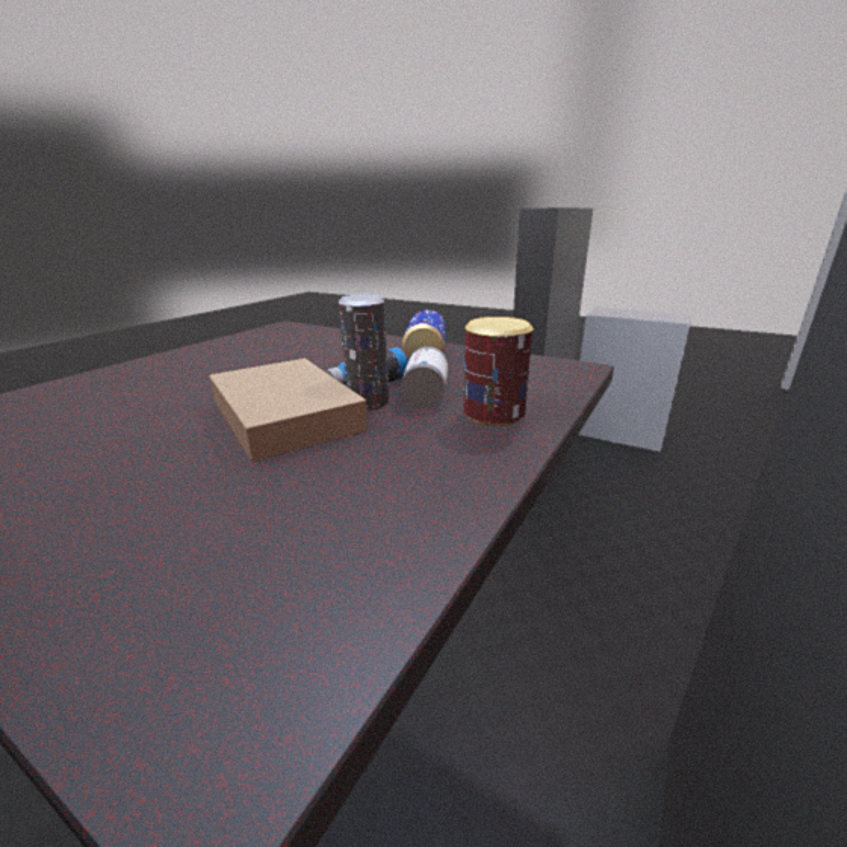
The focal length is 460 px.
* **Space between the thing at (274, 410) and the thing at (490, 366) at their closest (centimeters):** 11.7
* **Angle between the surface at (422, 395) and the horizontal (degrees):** 90
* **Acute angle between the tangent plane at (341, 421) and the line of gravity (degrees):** 0
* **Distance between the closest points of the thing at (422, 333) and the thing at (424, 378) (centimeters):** 4.3
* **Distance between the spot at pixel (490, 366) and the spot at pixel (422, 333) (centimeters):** 24.3
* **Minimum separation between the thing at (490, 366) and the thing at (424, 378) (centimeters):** 2.5
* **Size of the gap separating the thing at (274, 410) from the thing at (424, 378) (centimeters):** 6.5
